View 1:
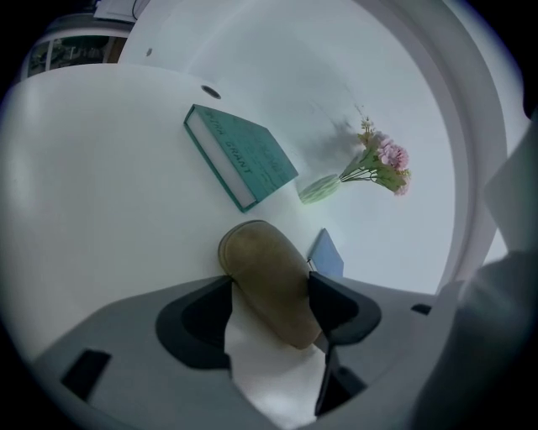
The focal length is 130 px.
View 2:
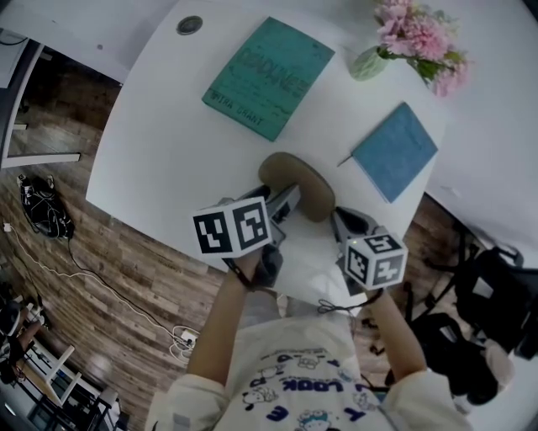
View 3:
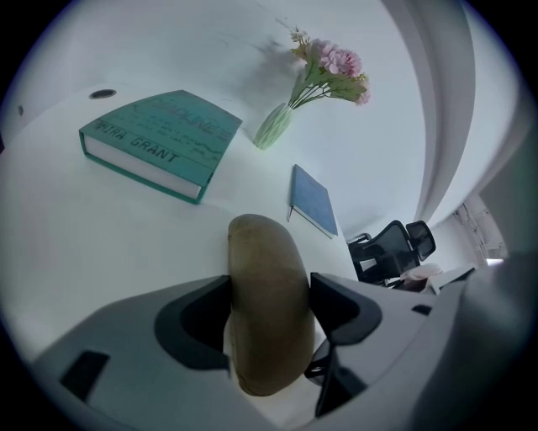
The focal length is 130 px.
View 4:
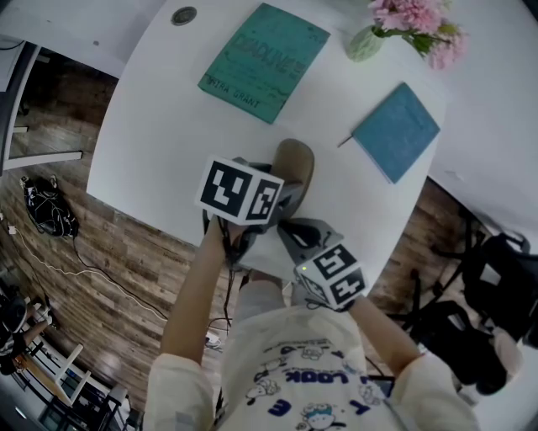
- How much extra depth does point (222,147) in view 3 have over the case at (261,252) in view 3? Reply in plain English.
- Around 4.9cm deeper.
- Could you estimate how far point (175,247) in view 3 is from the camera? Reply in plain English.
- The depth is 9.8cm.
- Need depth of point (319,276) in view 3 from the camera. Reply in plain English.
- It's 9.7cm away.
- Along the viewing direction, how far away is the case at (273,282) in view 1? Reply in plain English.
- Around 8.6cm.
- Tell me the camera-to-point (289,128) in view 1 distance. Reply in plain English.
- Depth: 33.0cm.
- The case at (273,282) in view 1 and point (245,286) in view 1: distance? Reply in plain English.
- roughly 2.2cm
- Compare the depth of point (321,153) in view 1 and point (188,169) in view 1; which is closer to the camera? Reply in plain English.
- I'd say point (188,169) in view 1.
